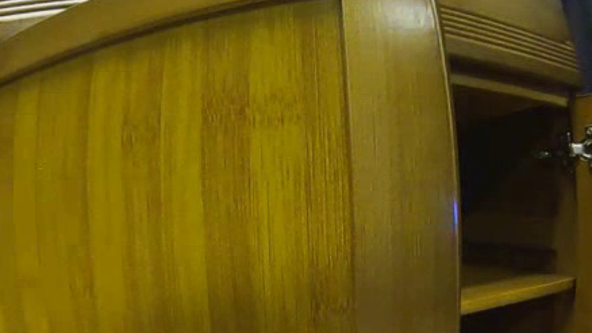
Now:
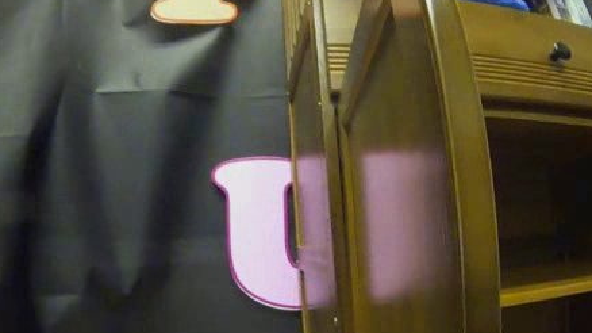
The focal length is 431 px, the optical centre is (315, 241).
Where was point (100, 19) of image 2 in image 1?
out of view
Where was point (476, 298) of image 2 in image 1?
moved
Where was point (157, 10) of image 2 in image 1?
out of view
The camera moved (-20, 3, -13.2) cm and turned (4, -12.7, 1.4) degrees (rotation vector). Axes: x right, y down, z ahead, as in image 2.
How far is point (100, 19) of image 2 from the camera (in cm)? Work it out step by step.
Match in image 1: out of view, so can't triangulate
Depth by eye ≈ 60.9 cm
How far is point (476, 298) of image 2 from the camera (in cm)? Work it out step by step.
Match in image 1: it moved, so can't triangulate
Depth by eye ≈ 14.6 cm
